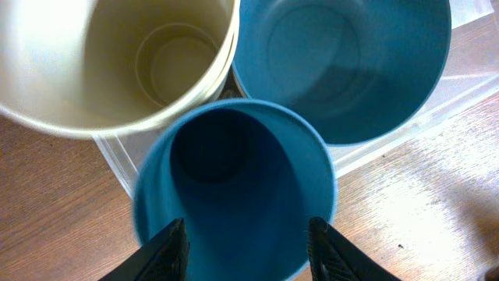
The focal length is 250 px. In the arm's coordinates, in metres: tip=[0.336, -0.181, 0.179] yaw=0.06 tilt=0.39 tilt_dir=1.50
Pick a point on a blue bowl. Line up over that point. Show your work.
Blue bowl: at (340, 58)
Going straight down, the gripper lands at: (240, 159)
Gap right in the picture: about 0.099 m
Gap up in the picture: about 0.106 m
Picture right, in the arm's axes = (cos(yaw), sin(yaw)) = (cos(0.06), sin(0.06)) = (0.998, 0.060)
Picture up, in the arm's axes = (-sin(yaw), cos(yaw)) = (-0.060, 0.998)
Move = gap right * picture right + gap up * picture up = 0.099 * (0.998, 0.060) + 0.106 * (-0.060, 0.998) = (0.092, 0.112) m
New position = tip + move = (0.336, -0.181) + (0.092, 0.112) = (0.428, -0.069) m
Length of the move = sqrt(0.092^2 + 0.112^2) = 0.145 m
Lined up to begin with (within 0.02 m)? 0.145 >= 0.02, so no
